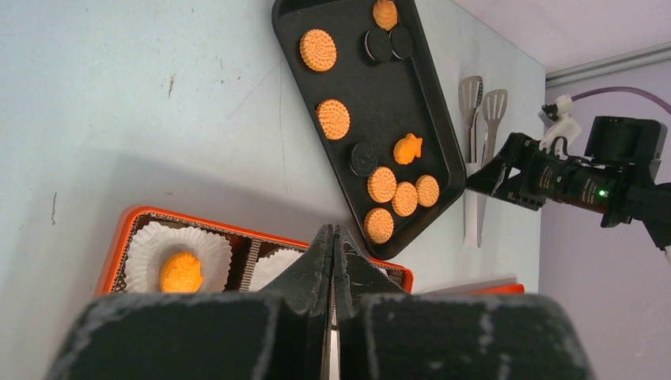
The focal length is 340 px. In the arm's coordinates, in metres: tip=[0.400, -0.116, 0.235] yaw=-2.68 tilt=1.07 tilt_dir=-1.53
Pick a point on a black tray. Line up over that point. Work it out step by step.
Black tray: pixel (390, 93)
Spot straight below the gripper: (216, 221)
Gap right in the picture ≈ 0.255 m
Gap up in the picture ≈ 0.173 m
Picture right, in the arm's axes = (cos(yaw), sin(yaw)) = (cos(-2.68), sin(-2.68)) = (-0.895, -0.445)
Picture up, in the arm's axes = (-sin(yaw), cos(yaw)) = (0.445, -0.895)
Move = gap right × picture right + gap up × picture up = 0.255 × (-0.895, -0.445) + 0.173 × (0.445, -0.895) = (-0.151, -0.268) m
New position = tip + move = (0.400, -0.116) + (-0.151, -0.268) = (0.249, -0.384) m
Distance to move = √((-0.151)² + (-0.268)²) = 0.308 m
Lined up to begin with (within 0.02 m)? 0.308 ≥ 0.02, so no
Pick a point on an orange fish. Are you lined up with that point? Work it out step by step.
Orange fish: pixel (408, 146)
Spot straight below the gripper: (216, 221)
Gap right in the picture ≈ 0.276 m
Gap up in the picture ≈ 0.097 m
Picture right, in the arm's axes = (cos(yaw), sin(yaw)) = (cos(-2.68), sin(-2.68)) = (-0.895, -0.445)
Picture up, in the arm's axes = (-sin(yaw), cos(yaw)) = (0.445, -0.895)
Move = gap right × picture right + gap up × picture up = 0.276 × (-0.895, -0.445) + 0.097 × (0.445, -0.895) = (-0.204, -0.210) m
New position = tip + move = (0.400, -0.116) + (-0.204, -0.210) = (0.196, -0.326) m
Distance to move = √((-0.204)² + (-0.210)²) = 0.293 m
Lined up (within 0.02 m)? 0.293 ≥ 0.02, so no
